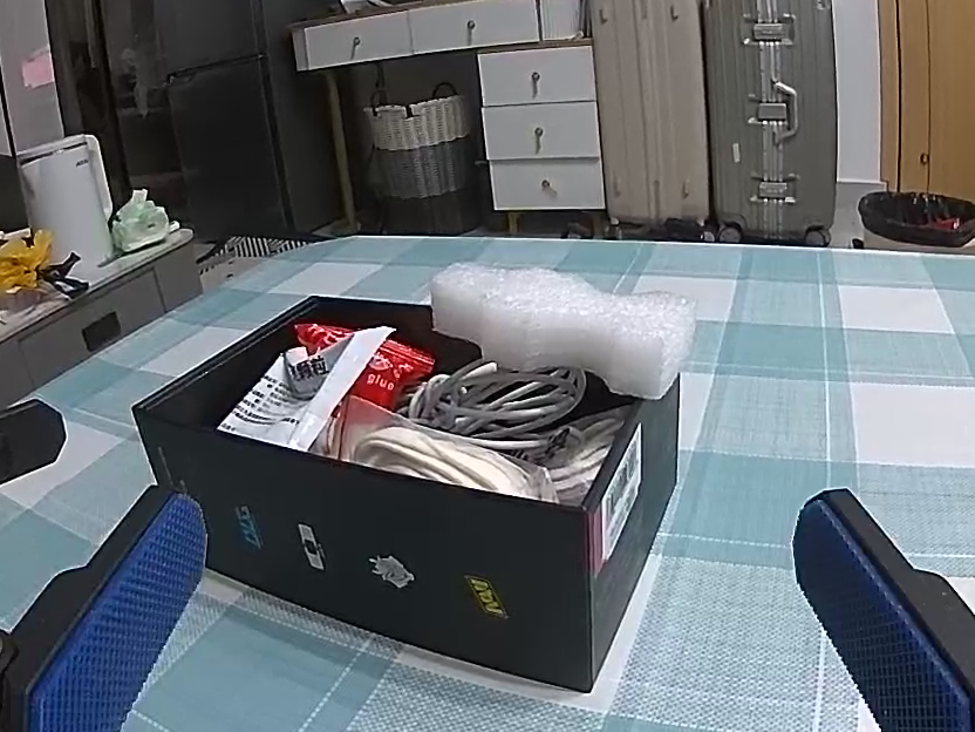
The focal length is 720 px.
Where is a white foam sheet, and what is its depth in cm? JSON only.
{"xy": [561, 324], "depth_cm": 23.3}
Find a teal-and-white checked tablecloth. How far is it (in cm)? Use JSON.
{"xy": [875, 422], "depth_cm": 31.6}
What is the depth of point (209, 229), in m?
2.590
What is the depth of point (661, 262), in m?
0.565
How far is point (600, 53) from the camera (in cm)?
189.1
